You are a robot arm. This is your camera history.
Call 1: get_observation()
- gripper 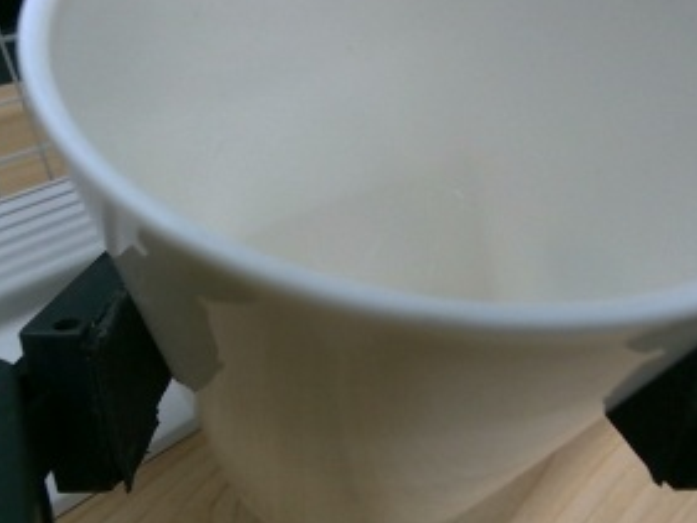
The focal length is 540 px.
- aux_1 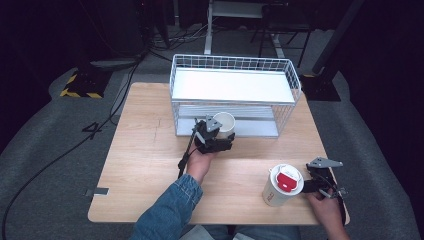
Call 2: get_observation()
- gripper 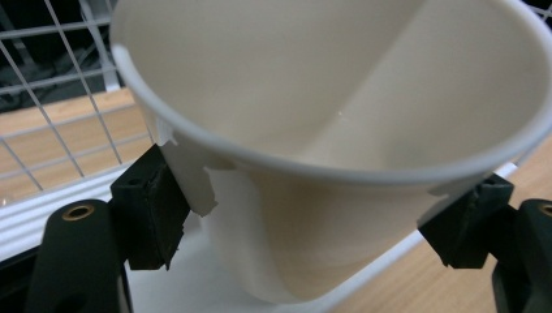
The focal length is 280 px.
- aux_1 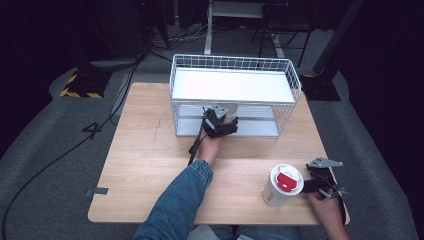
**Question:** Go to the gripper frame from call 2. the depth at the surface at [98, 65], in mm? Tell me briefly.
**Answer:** 1614mm or so.

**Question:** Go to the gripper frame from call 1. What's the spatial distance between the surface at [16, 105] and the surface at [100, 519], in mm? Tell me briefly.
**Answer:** 271mm or so.

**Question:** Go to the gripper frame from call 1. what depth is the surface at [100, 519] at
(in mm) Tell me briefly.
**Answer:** I'd estimate 171mm.

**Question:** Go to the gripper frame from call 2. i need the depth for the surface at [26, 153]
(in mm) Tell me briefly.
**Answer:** It's 225mm away.

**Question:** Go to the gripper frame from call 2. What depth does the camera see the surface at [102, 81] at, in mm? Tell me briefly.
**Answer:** About 1559mm from the camera.

